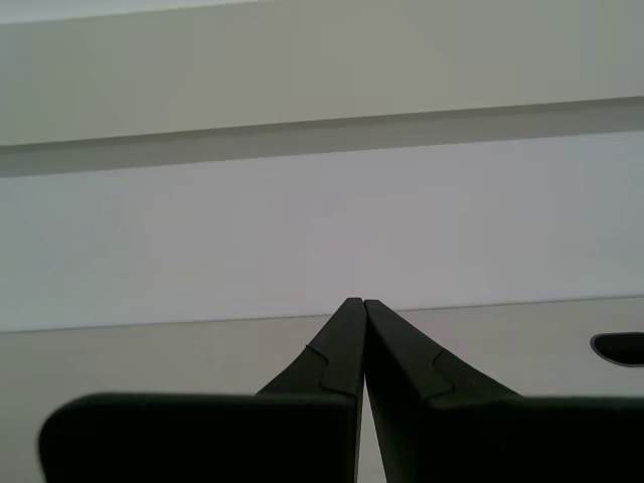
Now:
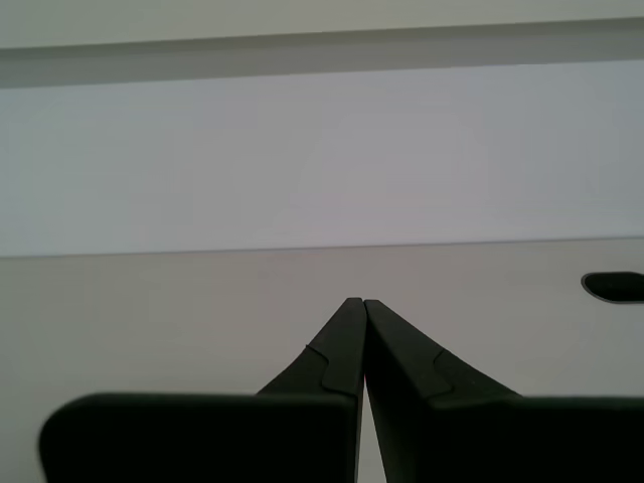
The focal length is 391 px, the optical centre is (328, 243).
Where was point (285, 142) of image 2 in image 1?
[291, 213]
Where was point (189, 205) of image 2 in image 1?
[199, 274]
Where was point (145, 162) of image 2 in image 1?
[158, 234]
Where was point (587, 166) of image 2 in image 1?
[583, 228]
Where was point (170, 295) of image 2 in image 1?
[178, 365]
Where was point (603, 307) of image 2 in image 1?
[612, 369]
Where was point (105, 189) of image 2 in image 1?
[119, 260]
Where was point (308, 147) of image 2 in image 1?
[313, 217]
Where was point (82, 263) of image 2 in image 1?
[92, 332]
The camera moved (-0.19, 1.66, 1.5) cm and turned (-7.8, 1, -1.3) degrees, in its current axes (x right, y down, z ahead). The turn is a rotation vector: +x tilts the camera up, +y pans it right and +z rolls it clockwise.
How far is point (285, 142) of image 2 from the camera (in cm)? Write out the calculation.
Same point in image 1: (291, 213)
Lens distortion: small
Corrected for the turn = (291, 213) rotated by (7.8, -1, 1.3) degrees = (285, 158)
Shift in y = 158 - 142 = 16 px
Pixels from centre = 158 - 243 = -85 px
Depth = (focal length * move down - pixels from centre * move ahead) / shift = (391 * 1.66 - (-85) * 1.5) / 16 = (649.06 - (-127.5)) / 16 = 776.56 / 16 = 48.5 cm
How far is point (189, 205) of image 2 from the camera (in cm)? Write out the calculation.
Same point in image 1: (199, 274)
Lens distortion: small
Corrected for the turn = (199, 274) rotated by (7.8, -1, 1.3) degrees = (191, 218)
Shift in y = 218 - 205 = 13 px
Pixels from centre = 218 - 243 = -25 px
Depth = (focal length * move down - pixels from centre * move ahead) / shift = (391 * 1.66 - (-25) * 1.5) / 13 = (649.06 - (-37.5)) / 13 = 686.56 / 13 = 52.8 cm
